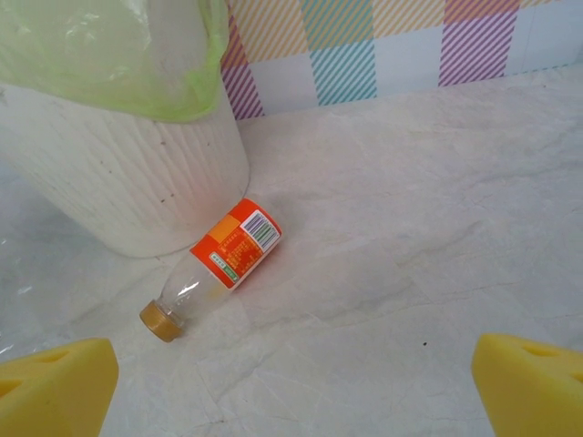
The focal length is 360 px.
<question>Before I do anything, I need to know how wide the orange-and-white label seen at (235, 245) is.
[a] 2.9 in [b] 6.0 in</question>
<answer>[a]</answer>
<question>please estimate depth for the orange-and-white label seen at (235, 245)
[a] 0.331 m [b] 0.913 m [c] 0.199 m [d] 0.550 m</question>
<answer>[a]</answer>
